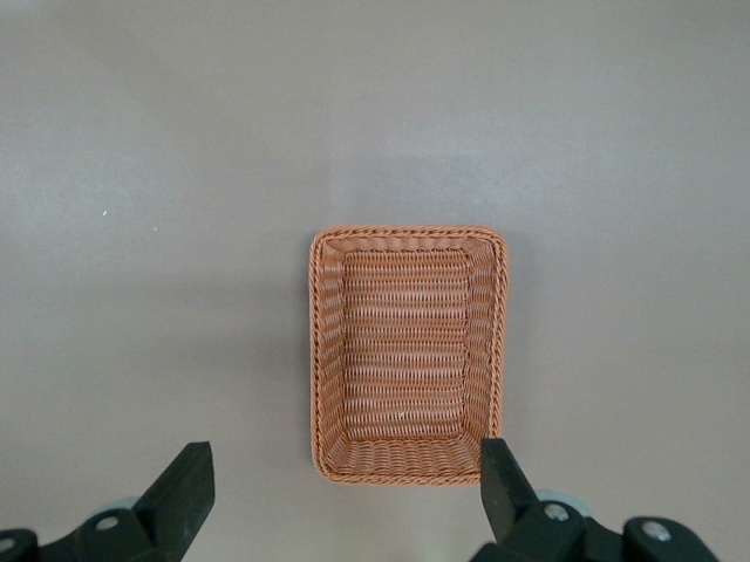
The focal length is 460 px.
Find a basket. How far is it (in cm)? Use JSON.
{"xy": [407, 299], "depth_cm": 61.5}
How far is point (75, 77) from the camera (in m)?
0.59
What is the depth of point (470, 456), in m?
0.61
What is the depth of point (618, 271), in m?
0.60
